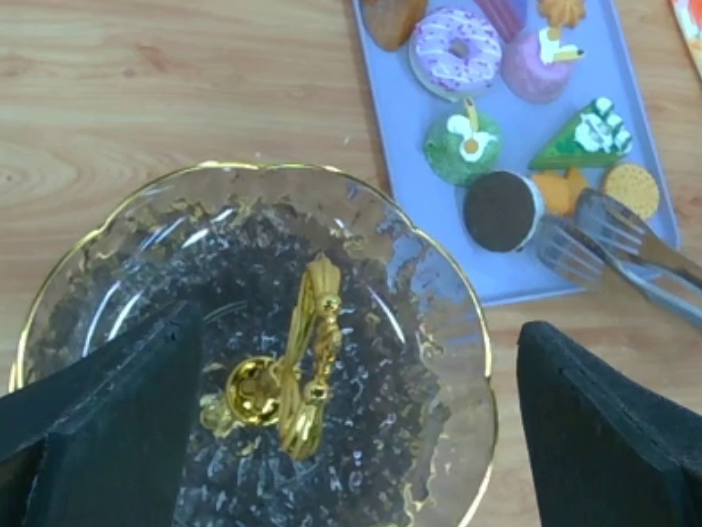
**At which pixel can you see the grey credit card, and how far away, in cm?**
I don't see the grey credit card anywhere in the frame.

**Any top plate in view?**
Yep.

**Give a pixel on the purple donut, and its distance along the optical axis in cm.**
(456, 50), 56.7 cm

